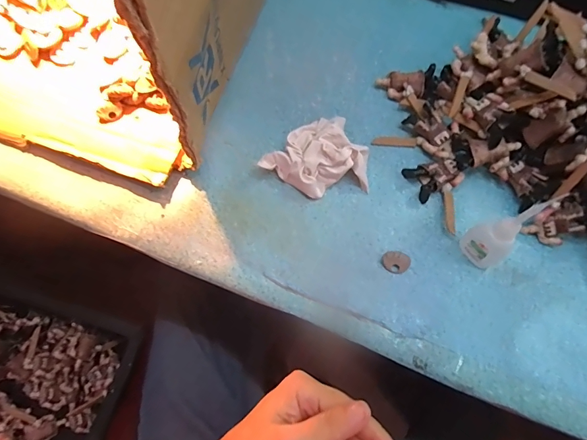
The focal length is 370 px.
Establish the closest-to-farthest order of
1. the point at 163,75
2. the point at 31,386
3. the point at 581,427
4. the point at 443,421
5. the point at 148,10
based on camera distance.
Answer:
the point at 148,10 < the point at 163,75 < the point at 581,427 < the point at 31,386 < the point at 443,421

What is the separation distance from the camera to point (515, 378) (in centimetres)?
30.9

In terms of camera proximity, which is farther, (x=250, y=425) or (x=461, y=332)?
(x=461, y=332)

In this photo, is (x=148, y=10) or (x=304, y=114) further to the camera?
(x=304, y=114)

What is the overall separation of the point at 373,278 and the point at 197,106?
0.215 meters

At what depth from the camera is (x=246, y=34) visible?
1.319ft

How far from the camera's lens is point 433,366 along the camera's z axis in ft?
1.023

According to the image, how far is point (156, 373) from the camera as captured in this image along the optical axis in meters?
0.509

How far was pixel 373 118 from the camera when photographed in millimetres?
392

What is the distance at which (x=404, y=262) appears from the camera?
335 millimetres

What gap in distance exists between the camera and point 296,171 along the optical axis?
345mm

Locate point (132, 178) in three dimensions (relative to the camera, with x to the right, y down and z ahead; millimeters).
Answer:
(-150, -39, 346)

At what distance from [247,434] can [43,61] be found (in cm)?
40.3

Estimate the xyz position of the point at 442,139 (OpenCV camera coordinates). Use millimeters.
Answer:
(146, -79, 364)

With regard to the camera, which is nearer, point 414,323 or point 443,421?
point 414,323

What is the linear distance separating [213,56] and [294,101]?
10.2 centimetres

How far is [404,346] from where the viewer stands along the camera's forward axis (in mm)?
317

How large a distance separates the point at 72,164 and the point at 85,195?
3.44 inches

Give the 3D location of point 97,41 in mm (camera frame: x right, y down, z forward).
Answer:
(-203, -185, 385)

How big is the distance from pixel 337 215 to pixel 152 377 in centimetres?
35.7

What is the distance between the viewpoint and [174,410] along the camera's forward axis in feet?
1.629

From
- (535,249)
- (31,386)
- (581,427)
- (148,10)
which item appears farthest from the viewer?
(31,386)

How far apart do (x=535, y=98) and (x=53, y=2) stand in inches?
18.50
